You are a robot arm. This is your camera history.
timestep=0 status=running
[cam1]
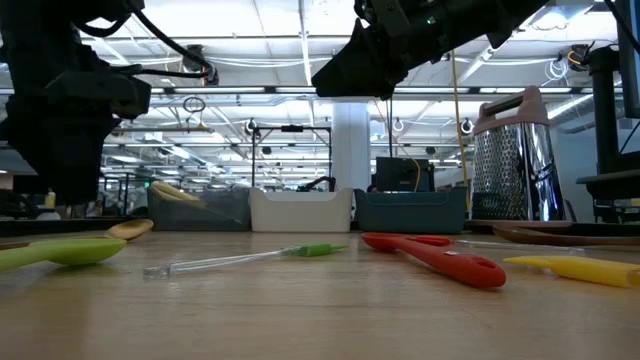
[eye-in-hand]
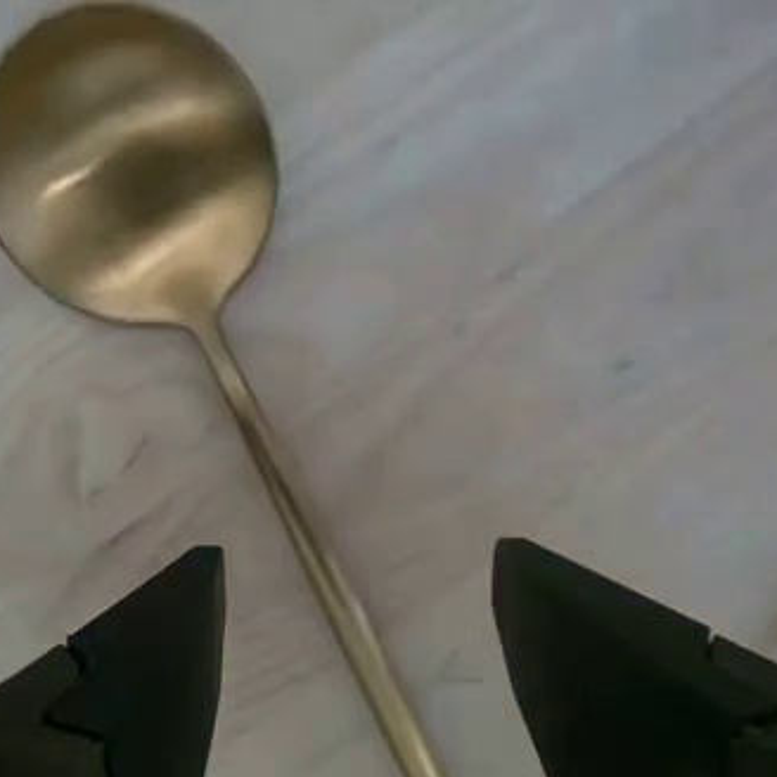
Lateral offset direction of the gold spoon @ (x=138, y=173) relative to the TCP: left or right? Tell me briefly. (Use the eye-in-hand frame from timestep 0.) Should be left.
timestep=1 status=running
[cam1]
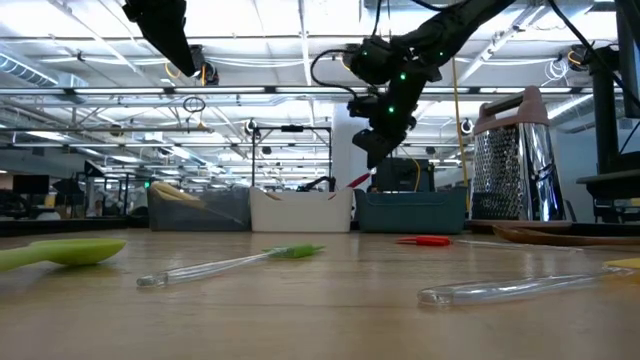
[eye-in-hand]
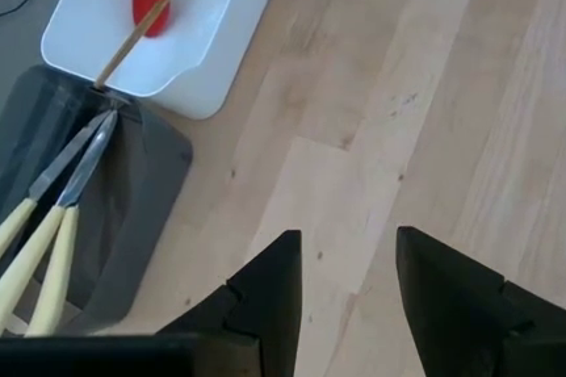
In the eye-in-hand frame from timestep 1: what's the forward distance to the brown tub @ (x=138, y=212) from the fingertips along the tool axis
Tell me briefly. Approx. 195 millimeters.
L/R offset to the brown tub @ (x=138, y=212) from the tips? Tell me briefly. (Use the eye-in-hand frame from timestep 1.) 138 millimeters left, roughly.
